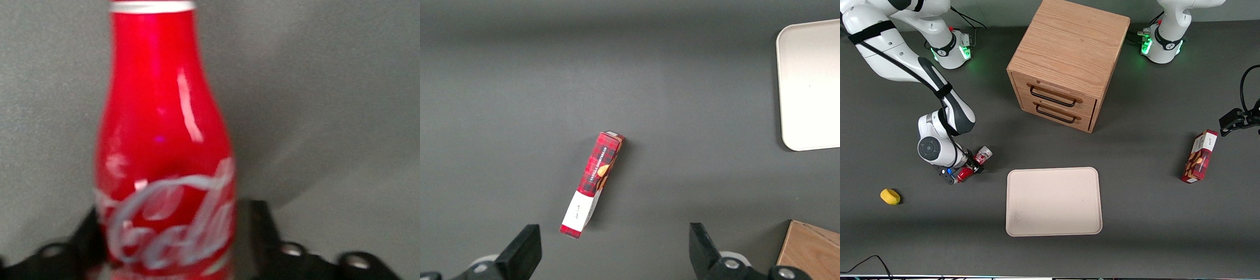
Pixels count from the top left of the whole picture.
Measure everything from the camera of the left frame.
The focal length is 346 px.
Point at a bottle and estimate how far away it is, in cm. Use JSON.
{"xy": [164, 151], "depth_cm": 11.0}
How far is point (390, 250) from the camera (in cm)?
17.6
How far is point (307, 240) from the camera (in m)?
0.170
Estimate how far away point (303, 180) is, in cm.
16.2
